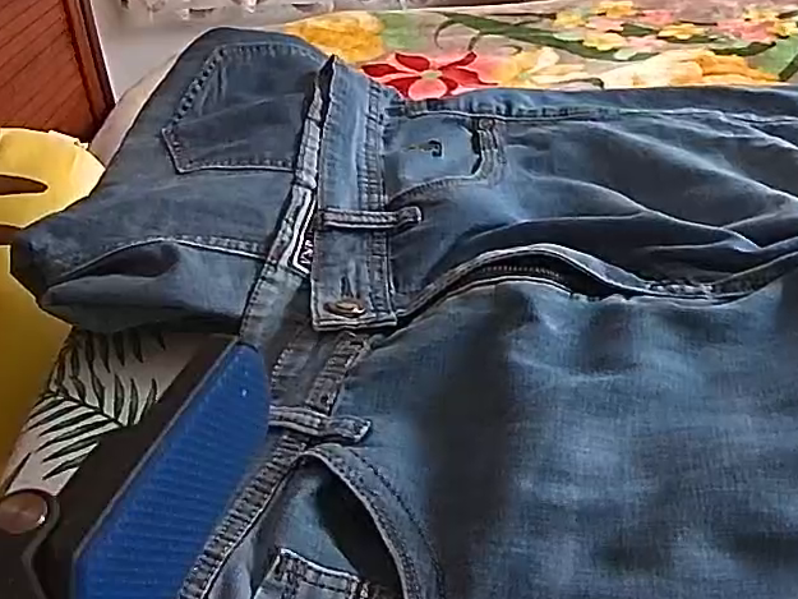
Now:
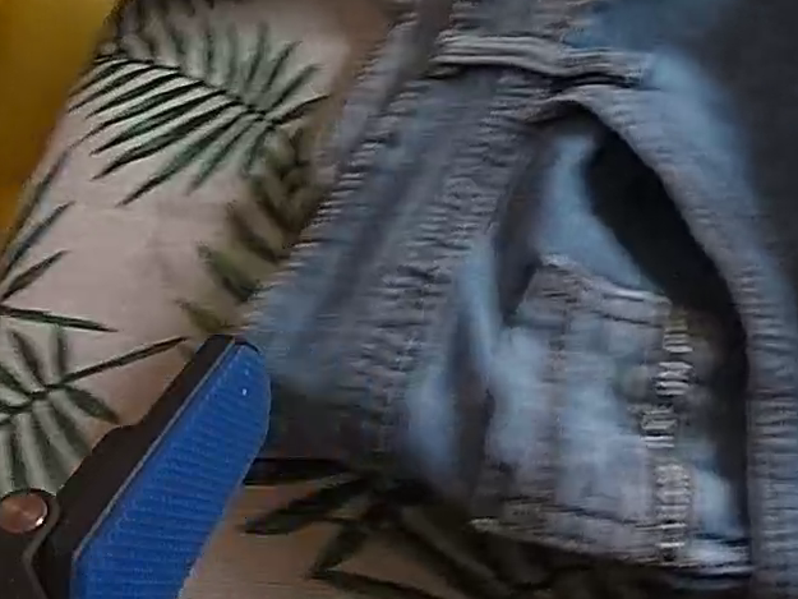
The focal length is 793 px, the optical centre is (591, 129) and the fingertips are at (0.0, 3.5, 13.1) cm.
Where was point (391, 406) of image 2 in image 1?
out of view
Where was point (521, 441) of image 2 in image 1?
out of view
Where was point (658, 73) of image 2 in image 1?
[377, 433]
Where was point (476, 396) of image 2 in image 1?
out of view
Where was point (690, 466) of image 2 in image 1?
out of view
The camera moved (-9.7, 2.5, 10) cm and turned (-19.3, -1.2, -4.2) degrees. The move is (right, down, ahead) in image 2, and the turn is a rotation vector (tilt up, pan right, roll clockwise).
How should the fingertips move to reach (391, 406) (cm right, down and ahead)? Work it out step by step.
In image 1: out of view, so can't triangulate
Depth: about 13.4 cm
Right of the camera: about -3.6 cm
Down from the camera: about 5.0 cm
From the fingertips = (right, down, depth) - fingertips = (-3.6, 5.0, 13.4) - (0.0, 3.5, 13.1) = (-3.6, 1.5, 0.3) cm
Would closing now pinch that exact spot? maybe
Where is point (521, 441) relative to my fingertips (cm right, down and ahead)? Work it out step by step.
In image 1: out of view, so can't triangulate
Depth: about 13.7 cm
Right of the camera: about -1.3 cm
Down from the camera: about 5.7 cm
From the fingertips = (right, down, depth) - fingertips = (-1.3, 5.7, 13.7) - (0.0, 3.5, 13.1) = (-1.3, 2.2, 0.6) cm
Would closing now pinch that exact spot? no
